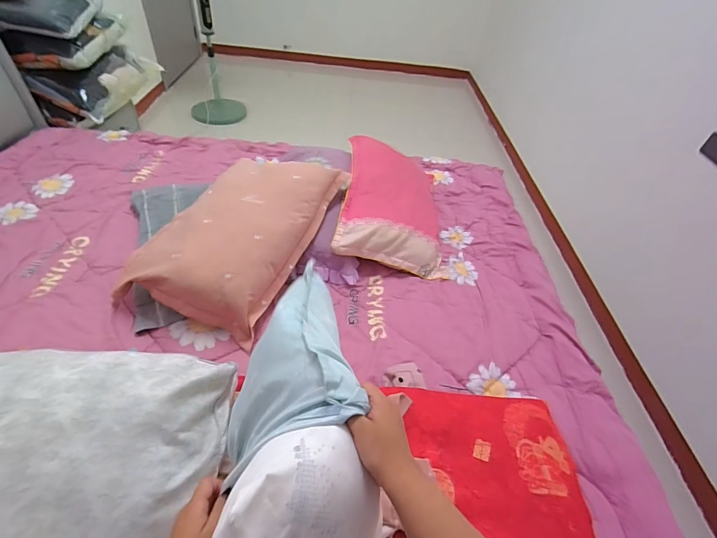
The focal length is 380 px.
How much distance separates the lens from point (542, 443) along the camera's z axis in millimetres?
808

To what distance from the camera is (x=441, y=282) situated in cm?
121.8

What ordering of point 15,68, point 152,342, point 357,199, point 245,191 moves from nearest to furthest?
point 152,342 → point 245,191 → point 357,199 → point 15,68

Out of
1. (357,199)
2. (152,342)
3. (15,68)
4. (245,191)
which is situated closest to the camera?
(152,342)

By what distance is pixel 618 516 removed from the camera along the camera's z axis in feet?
2.49

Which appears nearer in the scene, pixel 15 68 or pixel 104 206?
pixel 104 206

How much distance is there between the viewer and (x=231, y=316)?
3.149 feet

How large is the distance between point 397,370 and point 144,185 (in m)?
1.17

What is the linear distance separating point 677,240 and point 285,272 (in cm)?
145.7

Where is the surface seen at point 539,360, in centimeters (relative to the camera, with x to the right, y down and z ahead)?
(48.5, 24.4, 101.2)

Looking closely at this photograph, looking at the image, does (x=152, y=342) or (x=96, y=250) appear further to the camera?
(x=96, y=250)

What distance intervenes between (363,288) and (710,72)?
1.56 m

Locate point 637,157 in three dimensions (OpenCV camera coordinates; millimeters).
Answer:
(1284, -515, 1740)

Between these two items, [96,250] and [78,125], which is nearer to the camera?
[96,250]

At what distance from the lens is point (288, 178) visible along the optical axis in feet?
3.74

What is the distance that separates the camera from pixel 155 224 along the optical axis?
1.20 metres

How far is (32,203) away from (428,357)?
1.40m

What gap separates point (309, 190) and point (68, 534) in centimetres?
90.1

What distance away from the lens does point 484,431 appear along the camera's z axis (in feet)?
2.70

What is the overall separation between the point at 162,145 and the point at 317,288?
51.02 inches

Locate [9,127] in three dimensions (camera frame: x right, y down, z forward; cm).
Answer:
(-136.2, -55.4, 147.6)

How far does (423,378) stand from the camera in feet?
3.12

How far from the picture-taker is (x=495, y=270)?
1.28 m
